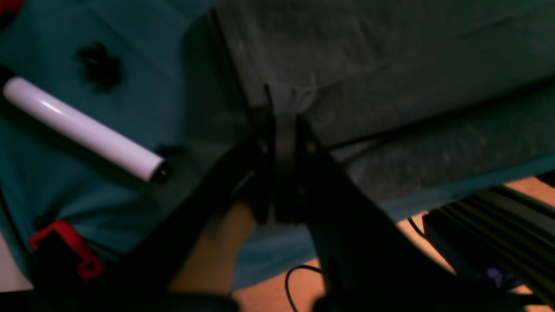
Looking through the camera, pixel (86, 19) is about 6.1 in away.
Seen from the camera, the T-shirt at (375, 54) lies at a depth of 5.9 in.
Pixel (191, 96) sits 6.4 in from the camera.
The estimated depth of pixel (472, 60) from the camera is 5.8 in.
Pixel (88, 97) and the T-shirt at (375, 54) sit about 7.2 in from each other.
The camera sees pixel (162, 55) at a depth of 6.2 in.
